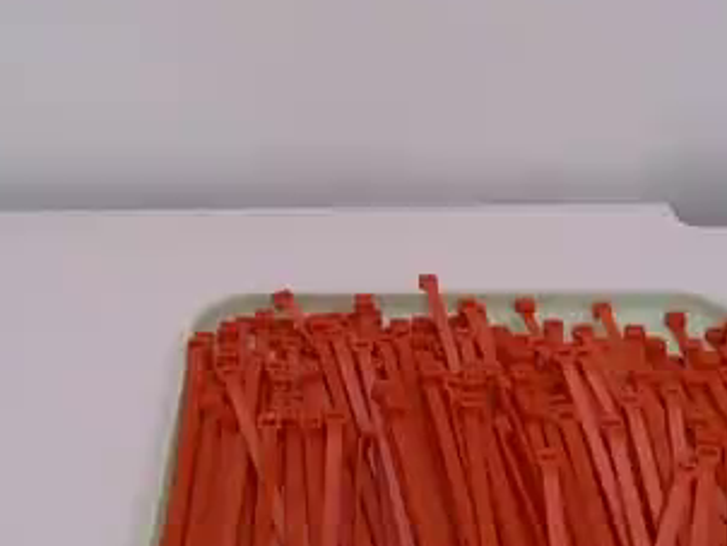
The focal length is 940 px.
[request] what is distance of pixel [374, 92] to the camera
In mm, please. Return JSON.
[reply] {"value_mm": 557}
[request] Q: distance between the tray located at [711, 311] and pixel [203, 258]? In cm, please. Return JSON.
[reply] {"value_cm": 26.3}
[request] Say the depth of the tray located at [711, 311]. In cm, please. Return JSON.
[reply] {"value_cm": 46.2}
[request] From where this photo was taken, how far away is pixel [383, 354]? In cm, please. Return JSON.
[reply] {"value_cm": 41.6}
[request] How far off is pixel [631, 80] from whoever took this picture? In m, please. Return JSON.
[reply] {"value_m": 0.563}
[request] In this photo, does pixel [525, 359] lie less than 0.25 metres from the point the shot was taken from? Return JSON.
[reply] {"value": false}
